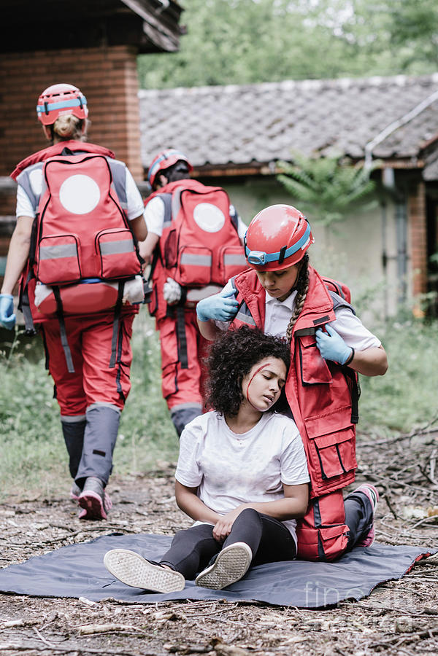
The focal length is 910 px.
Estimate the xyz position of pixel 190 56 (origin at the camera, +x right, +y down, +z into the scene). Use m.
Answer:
(-1.16, -11.24, 37.59)

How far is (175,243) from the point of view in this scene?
18.7ft

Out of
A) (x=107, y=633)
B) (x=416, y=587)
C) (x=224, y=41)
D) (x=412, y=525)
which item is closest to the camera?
(x=107, y=633)

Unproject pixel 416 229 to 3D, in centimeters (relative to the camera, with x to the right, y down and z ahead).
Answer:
(352, -176, 1623)

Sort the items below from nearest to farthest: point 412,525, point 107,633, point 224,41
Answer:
point 107,633 < point 412,525 < point 224,41

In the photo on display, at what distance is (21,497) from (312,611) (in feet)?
9.18

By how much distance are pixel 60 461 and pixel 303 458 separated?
301cm

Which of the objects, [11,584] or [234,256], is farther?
[234,256]

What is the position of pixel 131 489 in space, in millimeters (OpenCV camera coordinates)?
(-574, 1055, 5934)

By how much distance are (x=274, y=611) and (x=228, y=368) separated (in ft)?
3.40

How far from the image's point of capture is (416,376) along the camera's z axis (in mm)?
9961

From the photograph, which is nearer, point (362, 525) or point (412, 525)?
point (362, 525)

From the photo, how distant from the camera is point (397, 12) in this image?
22.0m

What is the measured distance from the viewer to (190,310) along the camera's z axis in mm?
5742

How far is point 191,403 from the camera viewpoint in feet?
18.6

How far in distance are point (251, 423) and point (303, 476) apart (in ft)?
1.04

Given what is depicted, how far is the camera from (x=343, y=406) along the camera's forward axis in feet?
12.7

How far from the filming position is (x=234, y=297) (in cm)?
406

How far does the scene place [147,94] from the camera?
19500 millimetres

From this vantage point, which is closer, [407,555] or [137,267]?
[407,555]

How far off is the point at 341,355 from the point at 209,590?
3.46 ft

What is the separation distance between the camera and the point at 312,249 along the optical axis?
12.0 m

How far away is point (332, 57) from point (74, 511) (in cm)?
3615
